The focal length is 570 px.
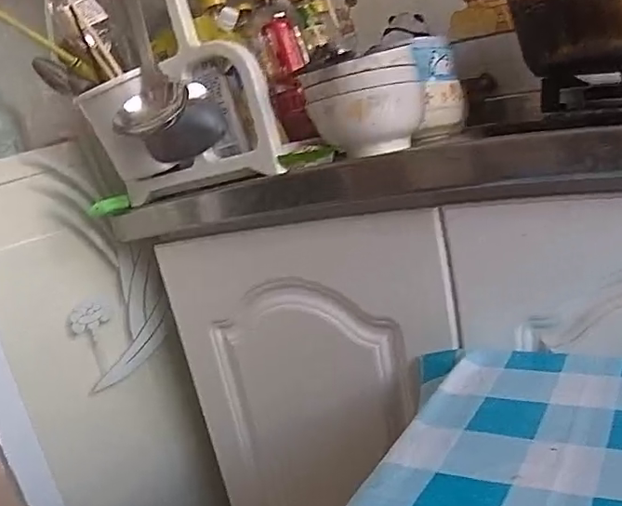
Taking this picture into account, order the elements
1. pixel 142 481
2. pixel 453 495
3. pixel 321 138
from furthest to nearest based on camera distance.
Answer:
pixel 142 481
pixel 321 138
pixel 453 495

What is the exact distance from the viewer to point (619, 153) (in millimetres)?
418

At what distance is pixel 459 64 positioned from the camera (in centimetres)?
99.5

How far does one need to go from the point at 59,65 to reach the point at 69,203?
8.64 inches

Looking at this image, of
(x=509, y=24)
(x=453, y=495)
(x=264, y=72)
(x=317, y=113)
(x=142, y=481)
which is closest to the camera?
(x=453, y=495)

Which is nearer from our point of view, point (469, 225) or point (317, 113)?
point (469, 225)

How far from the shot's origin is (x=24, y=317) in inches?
27.16

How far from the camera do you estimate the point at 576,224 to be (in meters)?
0.477

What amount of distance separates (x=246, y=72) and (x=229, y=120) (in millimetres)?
70

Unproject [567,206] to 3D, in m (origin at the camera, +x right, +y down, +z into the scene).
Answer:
(0.230, -0.049, 0.478)

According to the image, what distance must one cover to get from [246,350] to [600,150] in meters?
0.492

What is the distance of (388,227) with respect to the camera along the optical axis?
0.579 meters

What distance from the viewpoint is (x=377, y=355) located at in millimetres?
627

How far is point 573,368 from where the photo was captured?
0.474m

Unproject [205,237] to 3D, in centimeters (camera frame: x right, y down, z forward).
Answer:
(-13.0, -2.0, 71.2)

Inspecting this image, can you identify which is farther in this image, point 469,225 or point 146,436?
point 146,436

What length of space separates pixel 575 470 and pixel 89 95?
0.610 m

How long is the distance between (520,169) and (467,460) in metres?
0.246

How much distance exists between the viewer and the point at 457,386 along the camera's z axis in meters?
0.488

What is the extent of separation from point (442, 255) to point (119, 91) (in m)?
0.389

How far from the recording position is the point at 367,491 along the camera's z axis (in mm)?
363

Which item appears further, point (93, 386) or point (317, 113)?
point (93, 386)

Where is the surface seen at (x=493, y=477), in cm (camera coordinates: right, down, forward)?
(12.7, 14.3, 35.0)
